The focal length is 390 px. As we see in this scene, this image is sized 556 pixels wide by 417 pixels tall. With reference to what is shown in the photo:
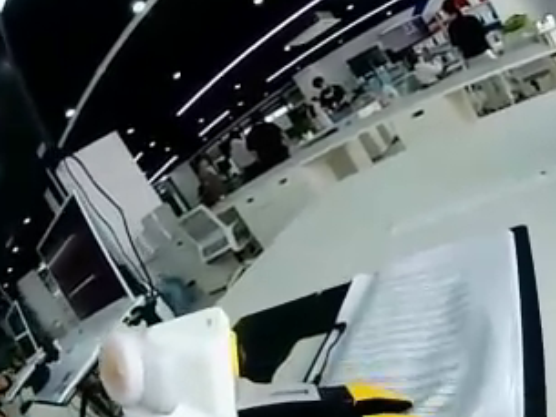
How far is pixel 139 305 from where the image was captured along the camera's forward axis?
2.180 ft

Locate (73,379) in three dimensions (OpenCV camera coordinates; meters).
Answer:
(-0.348, 0.257, 0.524)

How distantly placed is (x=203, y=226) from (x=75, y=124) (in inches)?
90.19

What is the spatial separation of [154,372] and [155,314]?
72.4cm

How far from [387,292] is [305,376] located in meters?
0.128

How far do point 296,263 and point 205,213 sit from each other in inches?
109.52

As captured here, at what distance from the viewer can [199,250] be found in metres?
3.580

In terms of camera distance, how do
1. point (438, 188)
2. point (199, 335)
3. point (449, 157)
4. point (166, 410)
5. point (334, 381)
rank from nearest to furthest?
1. point (166, 410)
2. point (199, 335)
3. point (334, 381)
4. point (438, 188)
5. point (449, 157)

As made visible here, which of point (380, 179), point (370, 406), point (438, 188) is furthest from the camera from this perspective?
point (380, 179)

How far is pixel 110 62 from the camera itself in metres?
3.403

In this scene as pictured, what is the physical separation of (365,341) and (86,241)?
1.866 ft

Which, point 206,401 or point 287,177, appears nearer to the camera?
point 206,401

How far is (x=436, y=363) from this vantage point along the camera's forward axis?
26.0 cm

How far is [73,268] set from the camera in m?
0.755

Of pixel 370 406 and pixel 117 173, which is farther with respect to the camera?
pixel 117 173

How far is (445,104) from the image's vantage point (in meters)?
2.210

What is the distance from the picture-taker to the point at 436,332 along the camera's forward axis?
0.963 feet

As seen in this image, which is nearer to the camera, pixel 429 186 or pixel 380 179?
pixel 429 186

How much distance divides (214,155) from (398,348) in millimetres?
5231

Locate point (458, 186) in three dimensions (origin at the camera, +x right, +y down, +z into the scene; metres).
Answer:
(0.301, -0.045, 0.602)

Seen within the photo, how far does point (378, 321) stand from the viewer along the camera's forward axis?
0.360 metres

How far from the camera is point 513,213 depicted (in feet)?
1.345

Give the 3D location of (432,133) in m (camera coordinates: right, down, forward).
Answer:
(0.967, -0.508, 2.304)
